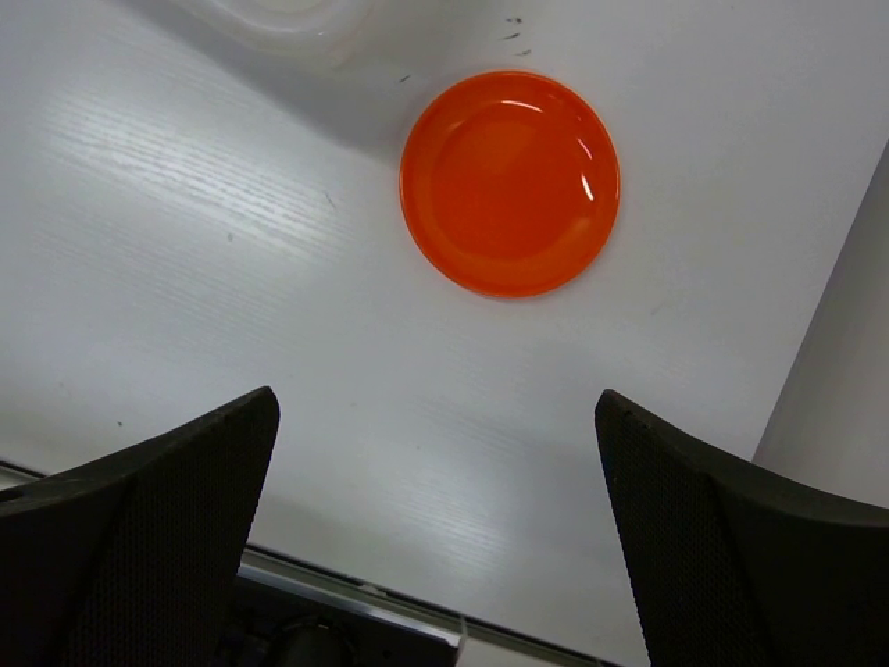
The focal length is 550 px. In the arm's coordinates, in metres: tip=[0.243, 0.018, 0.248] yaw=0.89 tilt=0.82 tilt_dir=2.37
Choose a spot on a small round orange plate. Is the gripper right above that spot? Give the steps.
Small round orange plate: at (510, 184)
Spot straight below the gripper: (417, 337)
Error right in the picture ≈ 0.064 m
Error up in the picture ≈ 0.106 m
Picture right, in the arm's axes = (cos(yaw), sin(yaw)) = (cos(0.89), sin(0.89)) = (0.629, 0.777)
Picture up, in the arm's axes = (-sin(yaw), cos(yaw)) = (-0.777, 0.629)
Move = error right × picture right + error up × picture up = 0.064 × (0.629, 0.777) + 0.106 × (-0.777, 0.629) = (-0.042, 0.116) m
Goal = tip + move = (0.243, 0.018) + (-0.042, 0.116) = (0.201, 0.134) m
Distance to move = √((-0.042)² + 0.116²) = 0.123 m
Lined up (within 0.02 m)? 0.123 ≥ 0.02, so no
